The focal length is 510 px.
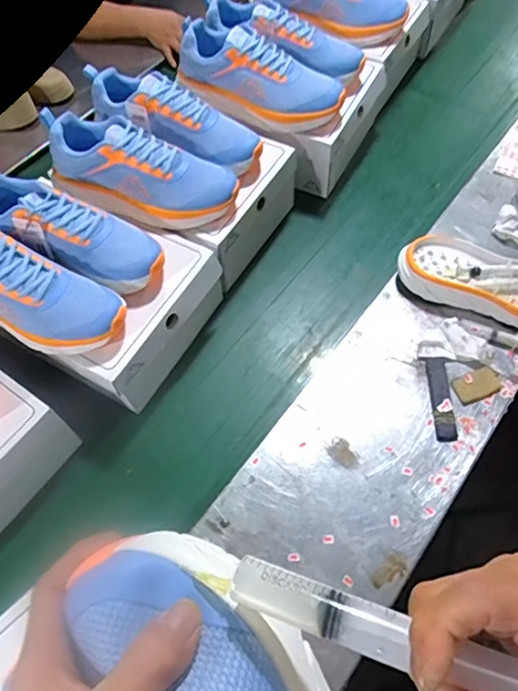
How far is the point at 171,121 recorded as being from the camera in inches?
30.24

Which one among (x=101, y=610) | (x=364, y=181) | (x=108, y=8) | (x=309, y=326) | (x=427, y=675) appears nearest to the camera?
(x=427, y=675)

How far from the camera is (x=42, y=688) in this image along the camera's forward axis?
0.752ft

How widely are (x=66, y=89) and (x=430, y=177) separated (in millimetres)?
796

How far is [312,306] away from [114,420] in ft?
1.161

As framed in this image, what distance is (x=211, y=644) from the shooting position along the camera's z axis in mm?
239

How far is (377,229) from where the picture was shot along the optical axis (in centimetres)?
91.8

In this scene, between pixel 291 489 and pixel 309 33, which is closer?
pixel 291 489

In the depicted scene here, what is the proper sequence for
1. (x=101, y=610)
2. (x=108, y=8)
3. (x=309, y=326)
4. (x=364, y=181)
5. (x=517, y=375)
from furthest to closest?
(x=108, y=8) → (x=364, y=181) → (x=309, y=326) → (x=517, y=375) → (x=101, y=610)

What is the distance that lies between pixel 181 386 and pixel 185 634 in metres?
0.540

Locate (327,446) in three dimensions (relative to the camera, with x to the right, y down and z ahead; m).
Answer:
(0.092, 0.135, 0.686)

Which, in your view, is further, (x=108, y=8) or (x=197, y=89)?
(x=108, y=8)

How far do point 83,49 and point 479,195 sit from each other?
1.014 m

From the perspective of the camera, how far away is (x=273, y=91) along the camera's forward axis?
2.733ft

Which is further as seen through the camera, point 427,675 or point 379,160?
point 379,160

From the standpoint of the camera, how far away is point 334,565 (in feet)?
2.026

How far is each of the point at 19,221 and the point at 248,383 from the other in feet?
1.246

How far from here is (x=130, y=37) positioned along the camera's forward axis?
1226 mm

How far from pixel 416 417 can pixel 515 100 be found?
2.953 feet

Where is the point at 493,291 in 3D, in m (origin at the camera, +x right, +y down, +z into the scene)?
(0.348, -0.080, 0.759)

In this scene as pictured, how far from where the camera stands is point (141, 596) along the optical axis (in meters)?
0.242

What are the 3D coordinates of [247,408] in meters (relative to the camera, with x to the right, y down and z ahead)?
(-0.017, 0.093, 0.748)

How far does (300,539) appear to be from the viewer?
2.077ft
